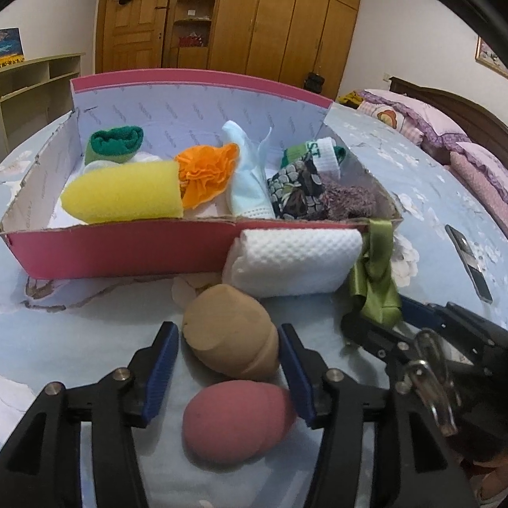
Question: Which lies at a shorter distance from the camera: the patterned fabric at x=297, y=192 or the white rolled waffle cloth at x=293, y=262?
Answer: white rolled waffle cloth

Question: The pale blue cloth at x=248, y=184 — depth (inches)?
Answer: 5

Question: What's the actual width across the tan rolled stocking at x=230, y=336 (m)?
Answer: 0.05

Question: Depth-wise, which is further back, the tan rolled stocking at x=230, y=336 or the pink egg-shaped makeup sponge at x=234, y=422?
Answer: tan rolled stocking

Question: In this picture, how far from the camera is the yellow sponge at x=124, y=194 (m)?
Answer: 0.09

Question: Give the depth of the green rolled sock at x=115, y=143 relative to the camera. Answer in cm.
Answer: 15

